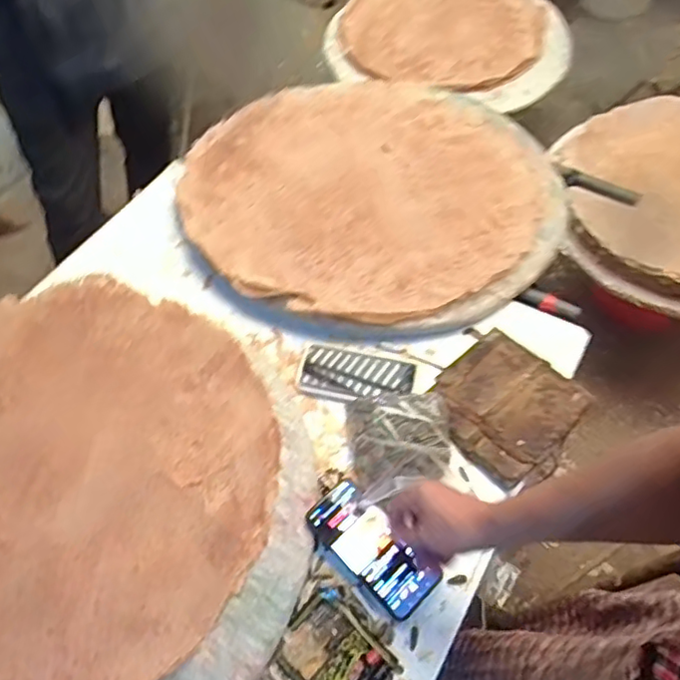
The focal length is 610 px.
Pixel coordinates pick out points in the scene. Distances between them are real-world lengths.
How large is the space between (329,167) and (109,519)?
26.23 inches

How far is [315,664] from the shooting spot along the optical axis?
2.133 ft

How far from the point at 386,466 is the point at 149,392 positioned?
334 millimetres

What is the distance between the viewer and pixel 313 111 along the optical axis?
114.9 centimetres

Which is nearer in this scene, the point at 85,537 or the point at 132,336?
the point at 85,537

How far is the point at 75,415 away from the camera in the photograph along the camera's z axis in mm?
801

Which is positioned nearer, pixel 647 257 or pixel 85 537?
pixel 85 537

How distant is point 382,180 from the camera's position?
1.06 meters

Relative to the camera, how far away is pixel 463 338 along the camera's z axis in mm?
881

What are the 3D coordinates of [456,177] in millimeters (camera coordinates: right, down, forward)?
(200, -279, 1043)

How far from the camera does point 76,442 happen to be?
0.78 m

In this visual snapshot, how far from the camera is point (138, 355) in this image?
2.800 feet

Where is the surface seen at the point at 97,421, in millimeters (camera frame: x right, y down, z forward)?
(-319, 107, 796)

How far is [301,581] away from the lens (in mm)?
690

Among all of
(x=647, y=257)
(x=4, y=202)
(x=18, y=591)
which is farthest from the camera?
(x=4, y=202)

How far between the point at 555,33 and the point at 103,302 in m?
1.60

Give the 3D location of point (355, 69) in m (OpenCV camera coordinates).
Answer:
(0.046, -0.807, 1.807)

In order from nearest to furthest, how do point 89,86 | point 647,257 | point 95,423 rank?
1. point 95,423
2. point 89,86
3. point 647,257

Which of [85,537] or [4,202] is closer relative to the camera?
[85,537]

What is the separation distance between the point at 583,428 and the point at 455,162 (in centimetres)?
82.7

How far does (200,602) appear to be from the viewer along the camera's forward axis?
675mm

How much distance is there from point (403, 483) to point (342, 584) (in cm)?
13.7

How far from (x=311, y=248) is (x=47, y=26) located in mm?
662
